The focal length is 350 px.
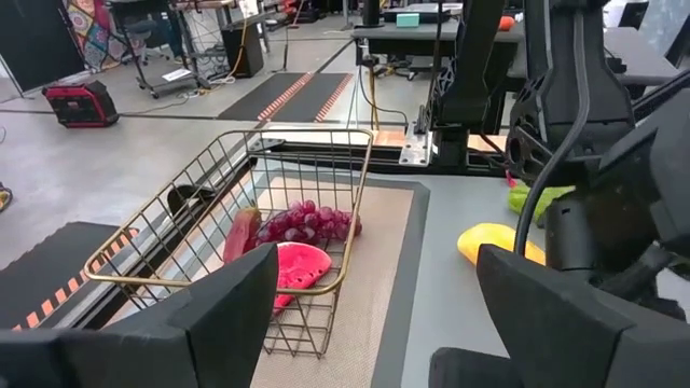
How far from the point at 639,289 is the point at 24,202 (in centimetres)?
324.6

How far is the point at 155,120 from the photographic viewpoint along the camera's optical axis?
329.6 cm

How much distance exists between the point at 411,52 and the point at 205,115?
9.025ft

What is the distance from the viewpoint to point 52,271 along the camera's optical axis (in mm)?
1854

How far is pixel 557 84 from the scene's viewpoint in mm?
217

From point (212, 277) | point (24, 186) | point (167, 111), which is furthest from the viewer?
point (167, 111)

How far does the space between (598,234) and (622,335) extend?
0.507ft

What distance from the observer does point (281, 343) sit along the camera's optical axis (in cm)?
34.2

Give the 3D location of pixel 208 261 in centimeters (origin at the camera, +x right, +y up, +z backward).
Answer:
(-17.3, -8.0, -43.1)

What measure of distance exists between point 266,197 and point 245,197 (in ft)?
0.111

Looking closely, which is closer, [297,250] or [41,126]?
[297,250]

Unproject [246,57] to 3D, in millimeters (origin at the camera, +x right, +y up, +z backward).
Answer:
(-1140, 1562, -3890)

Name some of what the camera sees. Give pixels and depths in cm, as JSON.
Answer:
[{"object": "red chilli", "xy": [239, 233], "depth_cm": 44.1}, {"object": "watermelon slice", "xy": [297, 265], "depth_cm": 40.9}]

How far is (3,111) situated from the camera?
3759 mm

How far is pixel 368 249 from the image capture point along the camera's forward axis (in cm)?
45.7

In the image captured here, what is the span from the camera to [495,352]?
0.327 metres

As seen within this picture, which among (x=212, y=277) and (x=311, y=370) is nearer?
(x=212, y=277)

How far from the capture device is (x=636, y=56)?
2.786ft
